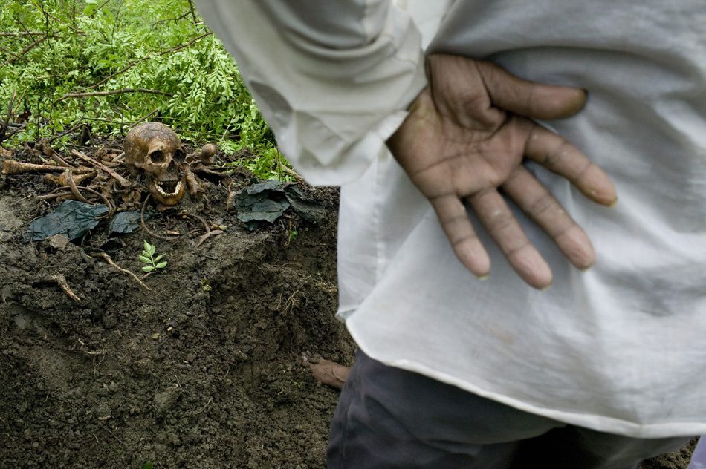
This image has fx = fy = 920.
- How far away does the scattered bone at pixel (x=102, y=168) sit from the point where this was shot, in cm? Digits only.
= 226.4
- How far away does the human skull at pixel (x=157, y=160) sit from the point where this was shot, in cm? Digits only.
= 218.8
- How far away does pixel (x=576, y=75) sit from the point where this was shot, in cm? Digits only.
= 132.4
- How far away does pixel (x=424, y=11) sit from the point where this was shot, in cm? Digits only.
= 140.2
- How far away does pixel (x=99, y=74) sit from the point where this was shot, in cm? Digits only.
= 293.0
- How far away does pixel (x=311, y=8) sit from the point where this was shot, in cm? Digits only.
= 126.3
